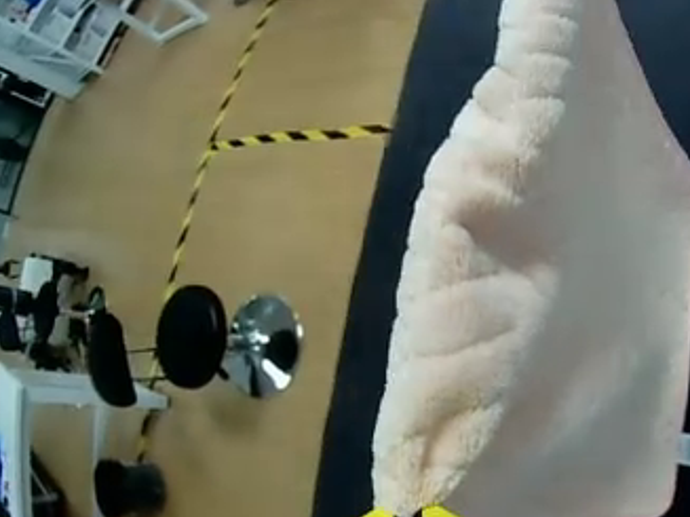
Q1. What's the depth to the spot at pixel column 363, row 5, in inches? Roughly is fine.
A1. 66 inches

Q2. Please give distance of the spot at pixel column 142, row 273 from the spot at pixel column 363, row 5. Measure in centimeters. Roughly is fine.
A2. 151 centimeters

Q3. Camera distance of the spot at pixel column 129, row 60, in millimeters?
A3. 2676 millimeters

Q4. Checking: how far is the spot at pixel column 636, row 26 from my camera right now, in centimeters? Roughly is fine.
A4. 43 centimeters

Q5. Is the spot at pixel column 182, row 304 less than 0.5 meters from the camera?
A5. no

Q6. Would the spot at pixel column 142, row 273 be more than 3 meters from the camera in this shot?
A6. no

